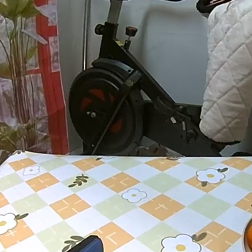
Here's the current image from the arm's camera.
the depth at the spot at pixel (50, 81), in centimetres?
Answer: 120.4 cm
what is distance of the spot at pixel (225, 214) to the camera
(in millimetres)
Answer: 444 mm
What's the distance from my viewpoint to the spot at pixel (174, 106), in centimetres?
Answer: 112.9 cm
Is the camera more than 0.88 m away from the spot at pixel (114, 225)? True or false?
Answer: False
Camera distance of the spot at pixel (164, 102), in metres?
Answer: 1.162 m
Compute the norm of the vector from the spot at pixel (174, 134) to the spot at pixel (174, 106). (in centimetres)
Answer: 20.6 cm
